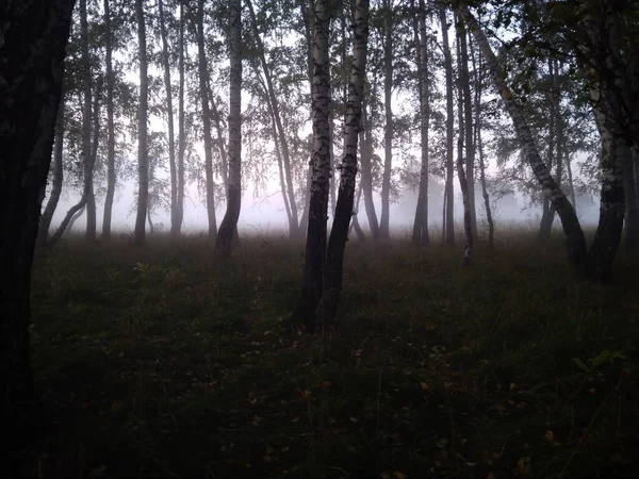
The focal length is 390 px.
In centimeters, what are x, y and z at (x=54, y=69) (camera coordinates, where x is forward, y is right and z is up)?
(339, -230, 148)

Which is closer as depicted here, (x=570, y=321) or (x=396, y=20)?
(x=570, y=321)

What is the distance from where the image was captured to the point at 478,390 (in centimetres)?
444

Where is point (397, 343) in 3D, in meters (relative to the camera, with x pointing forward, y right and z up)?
(5.74, 1.15, -1.53)

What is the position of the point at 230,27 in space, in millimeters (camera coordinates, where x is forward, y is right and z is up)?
(12211, -2785, 6654)

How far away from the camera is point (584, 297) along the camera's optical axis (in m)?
6.74

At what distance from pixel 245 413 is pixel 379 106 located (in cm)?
1654

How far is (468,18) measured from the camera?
656 centimetres

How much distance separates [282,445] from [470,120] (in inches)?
432

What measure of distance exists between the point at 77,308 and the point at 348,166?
197 inches

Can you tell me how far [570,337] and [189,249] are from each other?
9.89m

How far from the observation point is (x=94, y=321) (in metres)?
6.00

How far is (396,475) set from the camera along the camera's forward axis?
315cm

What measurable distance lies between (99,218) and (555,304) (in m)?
61.7

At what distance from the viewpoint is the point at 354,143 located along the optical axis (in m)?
6.39

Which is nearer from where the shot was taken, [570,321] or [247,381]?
[247,381]

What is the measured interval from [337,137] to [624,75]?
16095 millimetres

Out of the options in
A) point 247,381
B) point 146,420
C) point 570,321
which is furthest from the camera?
point 570,321

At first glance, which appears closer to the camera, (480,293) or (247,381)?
(247,381)

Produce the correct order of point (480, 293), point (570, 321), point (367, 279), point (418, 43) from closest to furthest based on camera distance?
point (570, 321) → point (480, 293) → point (367, 279) → point (418, 43)

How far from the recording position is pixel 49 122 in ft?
11.1

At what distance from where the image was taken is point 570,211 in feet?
26.9

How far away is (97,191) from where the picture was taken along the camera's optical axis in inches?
1173
